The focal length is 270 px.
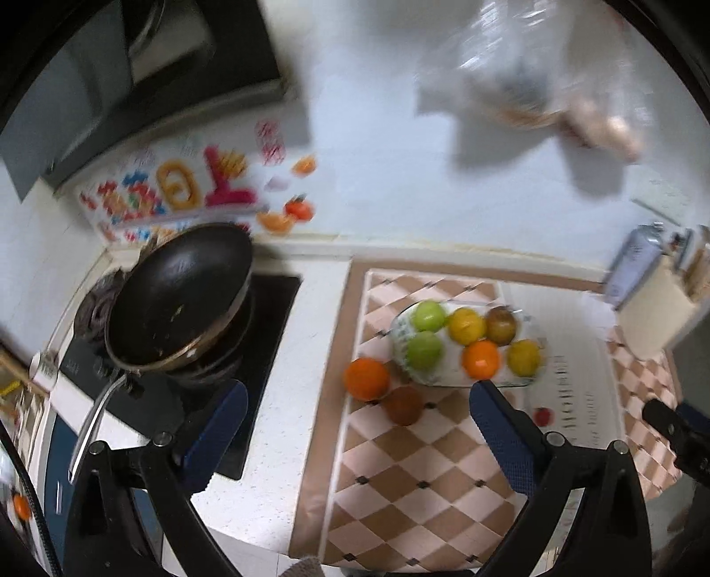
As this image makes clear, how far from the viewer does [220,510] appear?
0.883 feet

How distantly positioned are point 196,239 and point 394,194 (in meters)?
0.383

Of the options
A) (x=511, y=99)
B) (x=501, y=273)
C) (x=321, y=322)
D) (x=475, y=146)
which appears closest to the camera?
(x=511, y=99)

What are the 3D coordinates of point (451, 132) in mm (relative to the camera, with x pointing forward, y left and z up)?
(341, -145, 259)

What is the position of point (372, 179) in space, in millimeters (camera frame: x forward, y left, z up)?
(434, -26, 208)

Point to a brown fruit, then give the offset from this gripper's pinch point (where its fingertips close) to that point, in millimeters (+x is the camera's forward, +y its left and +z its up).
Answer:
(404, 405), offset (195, -60, -98)

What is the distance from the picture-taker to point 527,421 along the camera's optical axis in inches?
2.78

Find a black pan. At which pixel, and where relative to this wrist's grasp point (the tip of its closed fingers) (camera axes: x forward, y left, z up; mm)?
(177,294), offset (315, 348, 49)

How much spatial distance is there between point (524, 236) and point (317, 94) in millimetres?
461

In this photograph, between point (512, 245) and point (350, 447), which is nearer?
point (350, 447)

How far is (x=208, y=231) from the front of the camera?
446mm

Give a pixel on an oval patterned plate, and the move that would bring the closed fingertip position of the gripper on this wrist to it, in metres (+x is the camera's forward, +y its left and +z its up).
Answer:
(399, 342), offset (0.287, -0.066, -0.030)

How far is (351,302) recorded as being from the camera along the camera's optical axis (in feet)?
1.633

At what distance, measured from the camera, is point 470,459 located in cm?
31.0

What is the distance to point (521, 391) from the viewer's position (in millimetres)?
364

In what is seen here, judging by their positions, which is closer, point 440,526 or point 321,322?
point 440,526

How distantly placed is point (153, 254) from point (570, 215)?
836 millimetres

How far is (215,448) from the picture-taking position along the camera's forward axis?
7.3 centimetres

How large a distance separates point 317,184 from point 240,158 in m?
0.157

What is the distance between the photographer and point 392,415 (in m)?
0.328
